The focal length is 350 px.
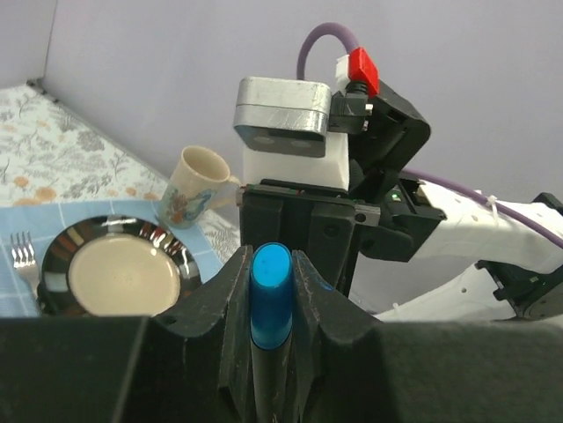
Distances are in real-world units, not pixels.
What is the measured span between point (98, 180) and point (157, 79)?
0.230 metres

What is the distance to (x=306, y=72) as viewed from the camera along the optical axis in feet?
2.004

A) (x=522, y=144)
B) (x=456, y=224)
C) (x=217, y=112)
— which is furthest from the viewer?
(x=217, y=112)

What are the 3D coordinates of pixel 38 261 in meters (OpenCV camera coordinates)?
(-0.318, 0.063, 0.459)

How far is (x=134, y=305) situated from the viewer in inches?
19.26

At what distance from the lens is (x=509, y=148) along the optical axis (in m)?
0.578

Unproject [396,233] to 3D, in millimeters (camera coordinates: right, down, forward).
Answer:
(96, 14, 271)

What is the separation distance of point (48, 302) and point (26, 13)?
53.0cm

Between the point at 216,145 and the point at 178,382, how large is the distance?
71.0 centimetres

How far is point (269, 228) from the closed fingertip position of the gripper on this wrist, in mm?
30

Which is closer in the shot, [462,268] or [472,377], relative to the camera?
[472,377]

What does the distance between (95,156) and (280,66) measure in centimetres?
39.2

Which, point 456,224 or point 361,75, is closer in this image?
point 361,75

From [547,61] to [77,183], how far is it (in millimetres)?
772

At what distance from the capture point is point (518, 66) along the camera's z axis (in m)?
0.518

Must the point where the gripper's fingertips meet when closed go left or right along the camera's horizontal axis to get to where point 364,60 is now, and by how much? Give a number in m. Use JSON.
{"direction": "right", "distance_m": 0.043}

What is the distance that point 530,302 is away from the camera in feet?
1.236

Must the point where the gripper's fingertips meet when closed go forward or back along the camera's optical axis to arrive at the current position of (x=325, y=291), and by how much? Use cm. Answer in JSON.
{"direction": "back", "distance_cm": 5.5}

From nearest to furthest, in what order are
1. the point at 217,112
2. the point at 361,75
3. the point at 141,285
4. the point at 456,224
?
1. the point at 361,75
2. the point at 456,224
3. the point at 141,285
4. the point at 217,112

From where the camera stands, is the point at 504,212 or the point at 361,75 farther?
the point at 504,212

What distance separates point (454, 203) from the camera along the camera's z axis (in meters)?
0.307

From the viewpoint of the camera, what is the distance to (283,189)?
0.186 m

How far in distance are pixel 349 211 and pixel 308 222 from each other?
0.022m

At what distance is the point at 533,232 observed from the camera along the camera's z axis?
327 mm

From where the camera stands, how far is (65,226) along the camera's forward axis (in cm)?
51.5

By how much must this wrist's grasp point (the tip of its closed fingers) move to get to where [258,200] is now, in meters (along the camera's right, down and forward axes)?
(-0.007, -0.025, 0.028)

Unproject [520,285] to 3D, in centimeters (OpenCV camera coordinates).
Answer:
(27.8, 7.9, 38.6)
